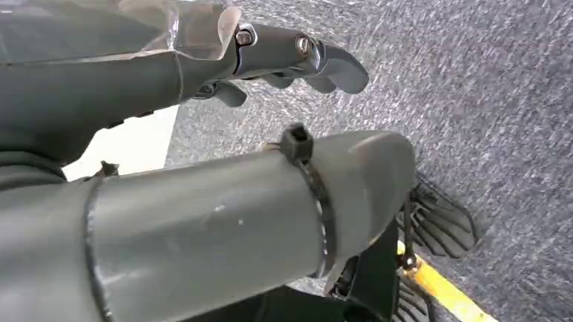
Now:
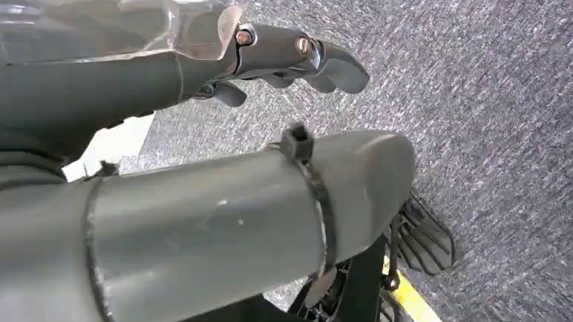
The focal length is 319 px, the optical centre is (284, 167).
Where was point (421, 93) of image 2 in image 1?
[412, 80]
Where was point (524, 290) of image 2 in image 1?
[555, 257]
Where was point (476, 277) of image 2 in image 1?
[503, 252]
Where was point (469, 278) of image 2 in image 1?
[496, 255]
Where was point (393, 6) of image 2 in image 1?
[370, 6]
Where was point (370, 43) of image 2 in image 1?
[355, 44]
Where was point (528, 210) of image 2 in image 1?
[540, 173]
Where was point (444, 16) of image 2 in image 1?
[419, 5]
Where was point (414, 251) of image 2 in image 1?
[434, 235]
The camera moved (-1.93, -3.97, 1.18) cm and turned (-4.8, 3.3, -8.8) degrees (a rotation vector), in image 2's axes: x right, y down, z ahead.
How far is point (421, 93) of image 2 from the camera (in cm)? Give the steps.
Same point in image 1: (412, 80)
Lens distortion: small
Corrected for the turn = (412, 80) rotated by (4.8, -3.3, 8.8) degrees = (408, 72)
Disparity in y = 72 - 93 = -21 px
Pixels from centre = 72 - 167 = -95 px
Depth = (focal length × move down - pixels from centre × move ahead) / disparity = (319 × (-3.97) - (-95) × 1.18) / (-21) = (-1266.43 - (-112.1)) / (-21) = -1154.33 / (-21) = 55.0 cm
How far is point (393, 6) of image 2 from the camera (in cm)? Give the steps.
Same point in image 1: (370, 6)
Lens distortion: small
Corrected for the turn = (370, 6) rotated by (4.8, -3.3, 8.8) degrees = (380, -12)
Disparity in y = -12 - 6 = -18 px
Pixels from centre = -12 - 167 = -179 px
Depth = (focal length × move down - pixels from centre × move ahead) / disparity = (319 × (-3.97) - (-179) × 1.18) / (-18) = (-1266.43 - (-211.22)) / (-18) = -1055.21 / (-18) = 58.6 cm
